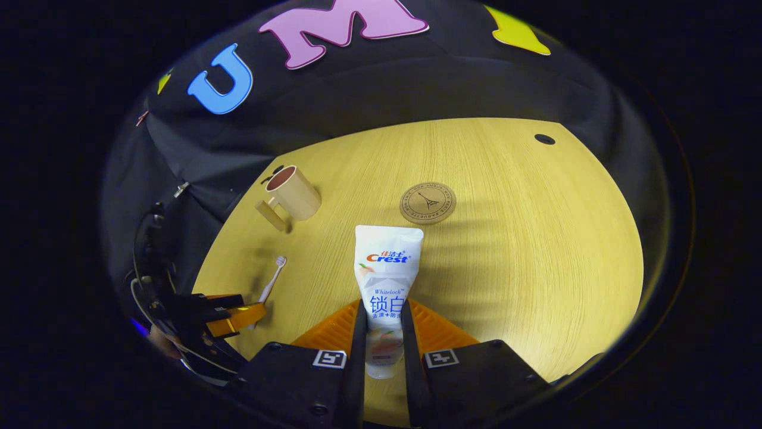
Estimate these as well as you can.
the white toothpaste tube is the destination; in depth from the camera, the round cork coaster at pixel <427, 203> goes closer
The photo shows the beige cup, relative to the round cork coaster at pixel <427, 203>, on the left.
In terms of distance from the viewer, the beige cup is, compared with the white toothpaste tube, farther.
